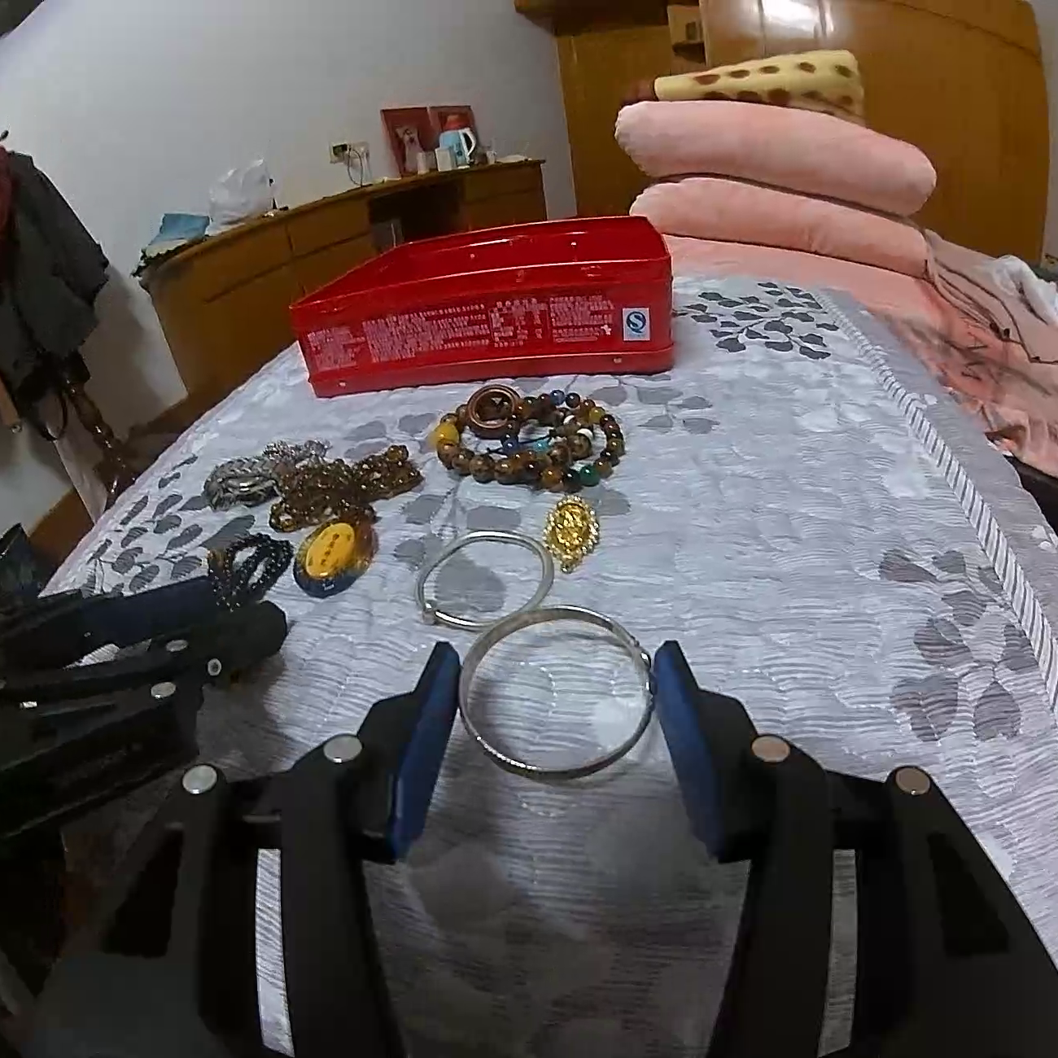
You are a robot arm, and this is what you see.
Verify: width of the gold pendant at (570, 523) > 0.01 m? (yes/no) Yes
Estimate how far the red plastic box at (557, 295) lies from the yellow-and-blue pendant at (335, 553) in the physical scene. I get 0.178 m.
